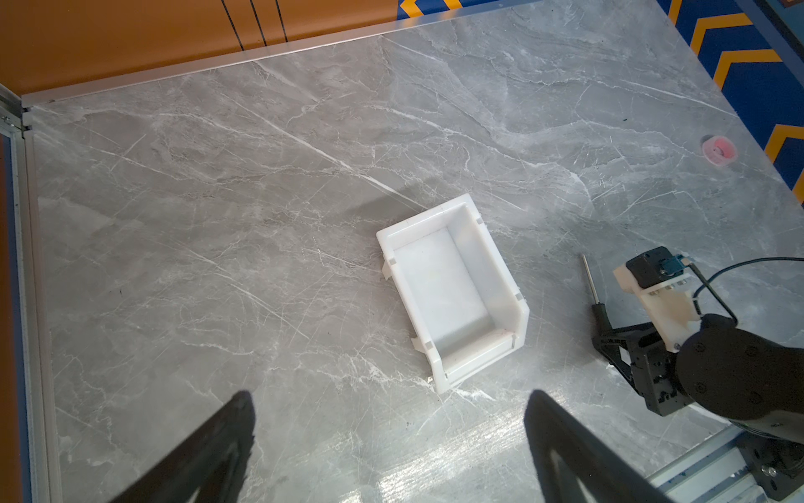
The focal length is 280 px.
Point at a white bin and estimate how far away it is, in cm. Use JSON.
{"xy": [465, 302], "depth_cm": 37.2}
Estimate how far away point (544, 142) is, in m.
0.456
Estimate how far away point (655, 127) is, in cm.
48.6
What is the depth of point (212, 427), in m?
0.075
